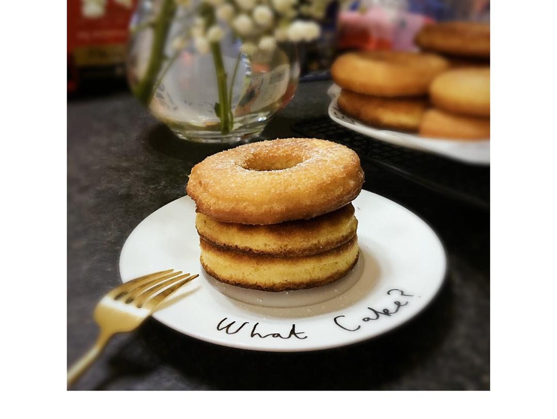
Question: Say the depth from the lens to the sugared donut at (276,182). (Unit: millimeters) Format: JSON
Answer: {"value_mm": 382}

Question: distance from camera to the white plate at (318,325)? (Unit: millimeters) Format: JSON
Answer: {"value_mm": 369}

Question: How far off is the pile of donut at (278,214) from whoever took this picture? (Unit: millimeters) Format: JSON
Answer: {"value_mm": 378}

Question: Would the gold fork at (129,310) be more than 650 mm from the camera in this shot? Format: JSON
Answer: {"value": false}

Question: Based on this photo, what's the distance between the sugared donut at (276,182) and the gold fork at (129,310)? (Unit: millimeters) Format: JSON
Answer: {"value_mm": 92}

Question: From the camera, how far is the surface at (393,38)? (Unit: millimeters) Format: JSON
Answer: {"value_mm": 363}

